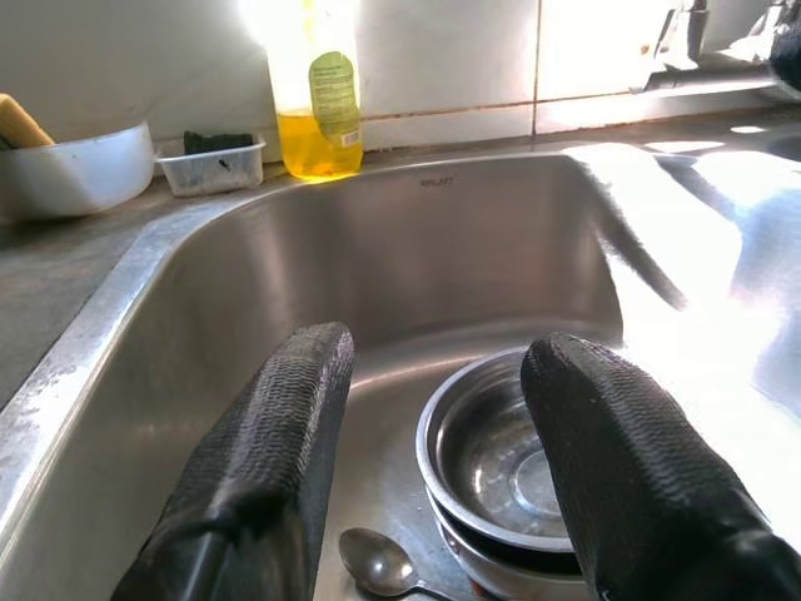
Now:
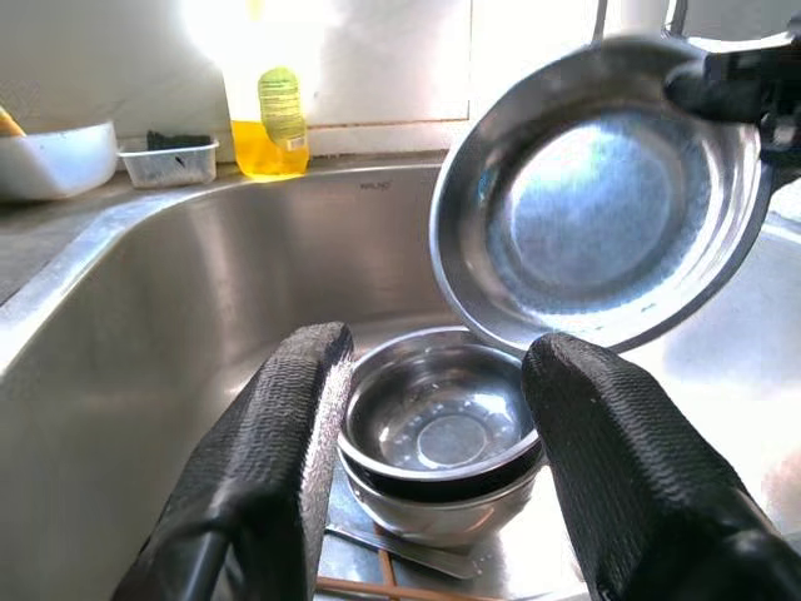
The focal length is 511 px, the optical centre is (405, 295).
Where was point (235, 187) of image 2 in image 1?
[286, 191]
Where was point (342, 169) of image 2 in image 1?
[399, 165]
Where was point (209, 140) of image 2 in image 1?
[253, 140]
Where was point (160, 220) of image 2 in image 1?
[208, 234]
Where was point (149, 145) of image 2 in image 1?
[186, 148]
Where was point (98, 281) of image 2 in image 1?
[148, 315]
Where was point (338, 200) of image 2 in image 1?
[398, 200]
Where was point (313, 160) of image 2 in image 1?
[365, 156]
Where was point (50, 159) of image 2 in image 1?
[83, 169]
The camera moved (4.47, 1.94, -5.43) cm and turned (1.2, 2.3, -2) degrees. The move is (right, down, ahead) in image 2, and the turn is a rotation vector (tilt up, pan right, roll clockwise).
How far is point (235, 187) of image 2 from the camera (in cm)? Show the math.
Match in image 1: (286, 191)
Lens distortion: small
With the camera's turn undone = (286, 191) rotated by (-1.2, -2.3, 2) degrees = (268, 197)
Parallax in x = 268 - 235 = 33 px
Pixels from centre = 268 - 405 = -137 px
Depth = (focal length · move right - pixels from centre · move ahead) / parallax = (511 · 4.47 - (-137) · (-5.43)) / 33 = (2284.17 - 743.91) / 33 = 1540.26 / 33 = 46.7 cm
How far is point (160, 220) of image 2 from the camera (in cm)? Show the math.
Match in image 1: (208, 234)
Lens distortion: small
With the camera's turn undone = (208, 234) rotated by (-1.2, -2.3, 2) degrees = (187, 237)
Parallax in x = 187 - 160 = 27 px
Pixels from centre = 187 - 405 = -218 px
Depth = (focal length · move right - pixels from centre · move ahead) / parallax = (511 · 4.47 - (-218) · (-5.43)) / 27 = (2284.17 - 1183.74) / 27 = 1100.43 / 27 = 40.8 cm
